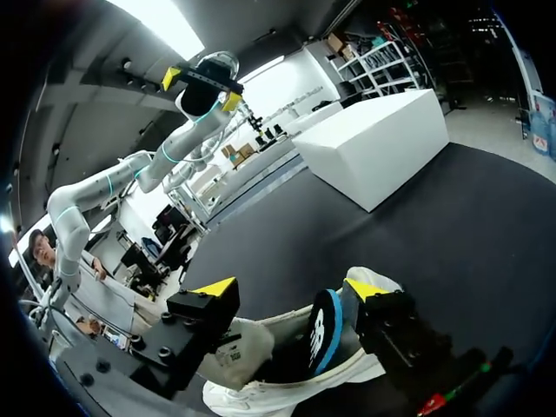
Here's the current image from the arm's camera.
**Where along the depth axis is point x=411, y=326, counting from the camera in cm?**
5.4 cm

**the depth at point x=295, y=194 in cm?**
60.4 cm

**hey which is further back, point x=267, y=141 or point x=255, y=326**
point x=267, y=141

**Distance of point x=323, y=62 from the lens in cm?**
349.9 cm

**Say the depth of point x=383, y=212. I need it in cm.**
30.1 cm

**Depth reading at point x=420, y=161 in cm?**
30.1 cm

